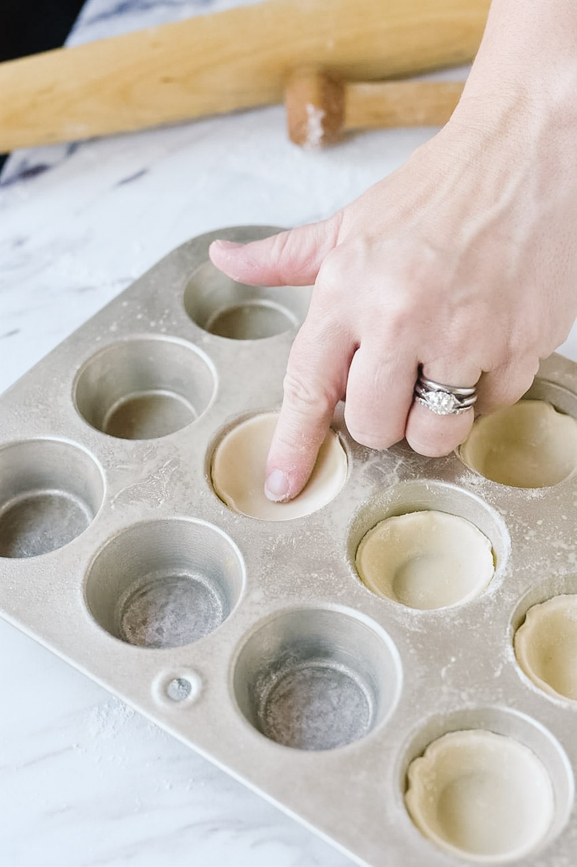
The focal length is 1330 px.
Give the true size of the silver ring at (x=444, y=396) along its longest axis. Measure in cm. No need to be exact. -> 2
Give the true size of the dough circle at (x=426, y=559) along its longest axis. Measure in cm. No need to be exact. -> 5
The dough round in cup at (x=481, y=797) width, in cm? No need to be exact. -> 4
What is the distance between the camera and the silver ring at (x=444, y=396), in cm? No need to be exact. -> 41
